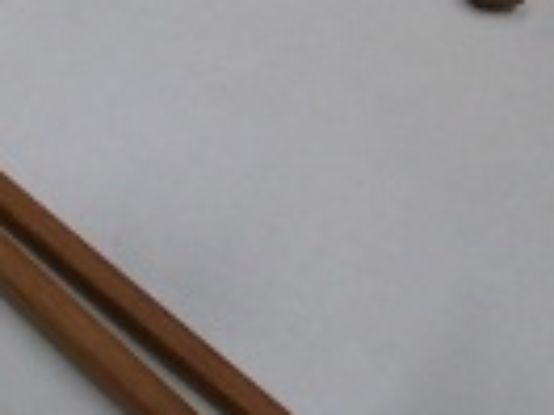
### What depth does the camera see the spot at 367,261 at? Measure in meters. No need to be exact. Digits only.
0.18

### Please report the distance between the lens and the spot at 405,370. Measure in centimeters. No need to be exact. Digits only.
17

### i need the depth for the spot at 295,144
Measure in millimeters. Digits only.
199

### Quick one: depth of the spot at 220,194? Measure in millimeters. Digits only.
186

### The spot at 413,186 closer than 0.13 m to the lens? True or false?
false

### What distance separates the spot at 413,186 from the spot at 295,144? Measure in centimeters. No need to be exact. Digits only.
3

